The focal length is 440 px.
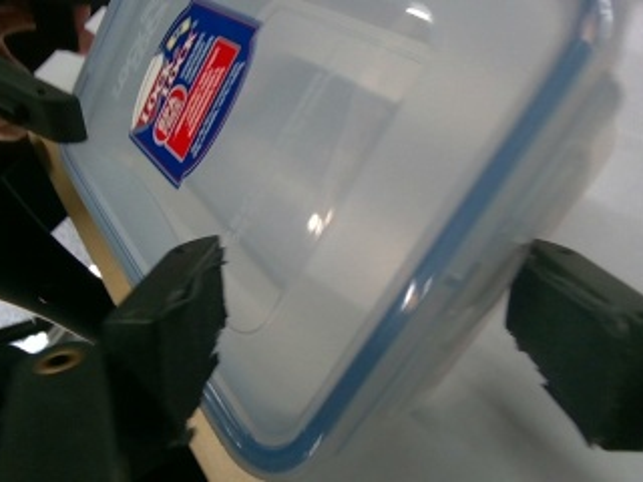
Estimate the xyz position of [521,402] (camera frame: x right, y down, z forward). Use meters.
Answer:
(0.061, 0.049, 0.131)

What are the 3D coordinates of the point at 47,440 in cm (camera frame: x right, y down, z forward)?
(-3.2, 2.3, 5.1)

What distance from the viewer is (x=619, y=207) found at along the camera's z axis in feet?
0.458

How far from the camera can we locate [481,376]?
0.139 metres

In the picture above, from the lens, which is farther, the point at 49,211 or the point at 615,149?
the point at 49,211

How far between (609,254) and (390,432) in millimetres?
90

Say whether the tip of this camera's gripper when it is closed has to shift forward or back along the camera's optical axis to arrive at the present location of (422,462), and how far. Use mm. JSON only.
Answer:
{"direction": "forward", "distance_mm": 24}

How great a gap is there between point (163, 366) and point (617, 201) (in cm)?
14.5

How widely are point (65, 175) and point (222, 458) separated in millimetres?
246

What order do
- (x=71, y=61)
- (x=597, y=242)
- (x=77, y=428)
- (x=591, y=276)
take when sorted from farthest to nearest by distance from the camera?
(x=71, y=61)
(x=597, y=242)
(x=591, y=276)
(x=77, y=428)

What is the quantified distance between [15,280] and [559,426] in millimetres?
466

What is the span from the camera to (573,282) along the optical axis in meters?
0.075

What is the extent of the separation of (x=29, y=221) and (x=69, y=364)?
1.382 feet

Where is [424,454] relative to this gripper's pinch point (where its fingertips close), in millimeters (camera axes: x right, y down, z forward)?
(22, 61, 25)

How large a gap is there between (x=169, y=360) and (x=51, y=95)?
136 mm

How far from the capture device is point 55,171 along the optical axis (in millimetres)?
334

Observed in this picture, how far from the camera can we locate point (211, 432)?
0.577 feet

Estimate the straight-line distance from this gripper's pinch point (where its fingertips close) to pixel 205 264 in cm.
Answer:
4.4

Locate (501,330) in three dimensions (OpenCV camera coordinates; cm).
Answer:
(5.8, 2.9, 14.0)

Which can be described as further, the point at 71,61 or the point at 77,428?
the point at 71,61

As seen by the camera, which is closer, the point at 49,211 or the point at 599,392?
the point at 599,392

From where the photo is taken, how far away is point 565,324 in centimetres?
7.4

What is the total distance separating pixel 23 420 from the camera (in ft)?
0.175

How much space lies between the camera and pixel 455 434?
0.136 meters

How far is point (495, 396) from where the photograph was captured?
13.5 centimetres

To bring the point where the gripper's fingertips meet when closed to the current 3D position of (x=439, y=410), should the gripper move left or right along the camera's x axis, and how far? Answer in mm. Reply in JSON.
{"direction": "right", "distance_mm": 27}

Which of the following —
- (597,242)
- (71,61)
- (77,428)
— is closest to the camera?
(77,428)
